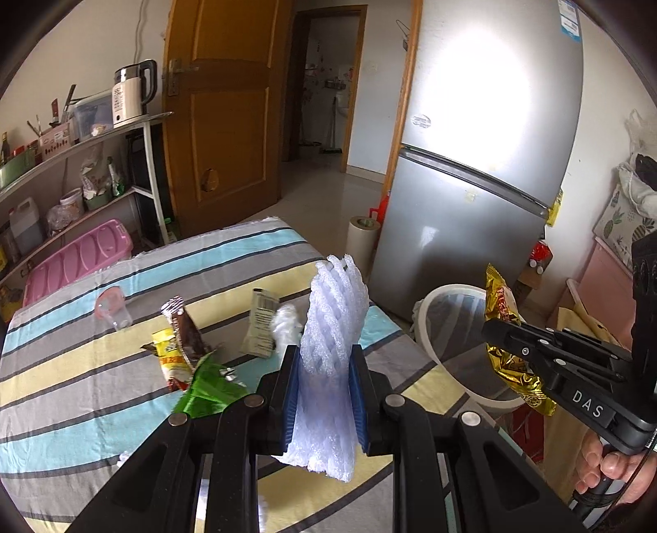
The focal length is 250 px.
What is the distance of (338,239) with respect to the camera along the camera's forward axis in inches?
55.16

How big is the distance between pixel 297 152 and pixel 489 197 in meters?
2.73

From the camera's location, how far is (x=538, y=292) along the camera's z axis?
102.9 centimetres

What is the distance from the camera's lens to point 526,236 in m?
0.54

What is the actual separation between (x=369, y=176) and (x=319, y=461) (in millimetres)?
2634

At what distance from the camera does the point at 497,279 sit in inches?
6.44

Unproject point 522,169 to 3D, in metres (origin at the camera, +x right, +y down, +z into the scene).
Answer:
(0.511, -0.307, 0.455)

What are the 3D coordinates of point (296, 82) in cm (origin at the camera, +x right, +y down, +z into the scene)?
(-33.6, -229.7, 212.9)

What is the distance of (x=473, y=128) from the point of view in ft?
1.56

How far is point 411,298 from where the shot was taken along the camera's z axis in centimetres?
87.7

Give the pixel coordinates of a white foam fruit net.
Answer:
(333,328)

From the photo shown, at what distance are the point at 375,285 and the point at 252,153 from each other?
3.416 ft

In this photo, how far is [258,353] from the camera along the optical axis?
8.62 inches

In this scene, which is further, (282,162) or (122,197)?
(282,162)

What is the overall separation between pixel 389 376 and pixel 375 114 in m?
2.48

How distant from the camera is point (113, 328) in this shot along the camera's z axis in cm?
21.9

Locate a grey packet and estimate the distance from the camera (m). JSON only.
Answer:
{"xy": [260, 324], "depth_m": 0.241}

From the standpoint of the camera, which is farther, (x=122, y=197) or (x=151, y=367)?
(x=122, y=197)

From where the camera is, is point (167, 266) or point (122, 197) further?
point (122, 197)
